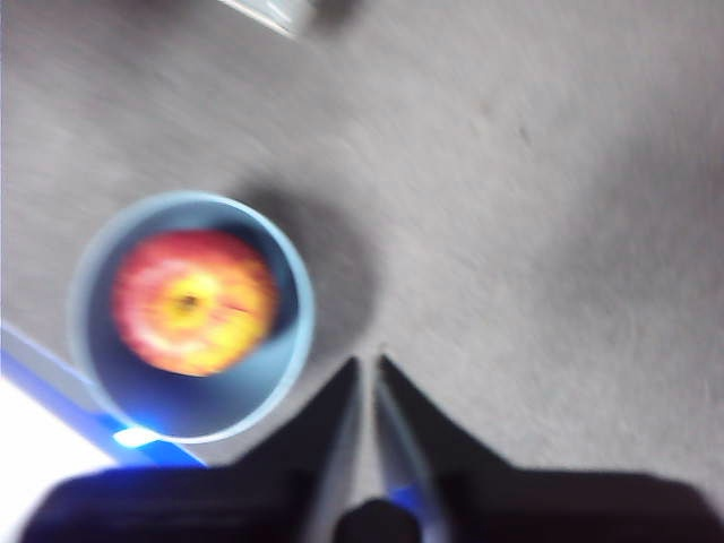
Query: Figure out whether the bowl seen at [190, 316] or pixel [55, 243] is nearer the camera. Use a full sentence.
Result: Looking at pixel [55, 243] and the bowl seen at [190, 316], the camera sits closer to the bowl seen at [190, 316].
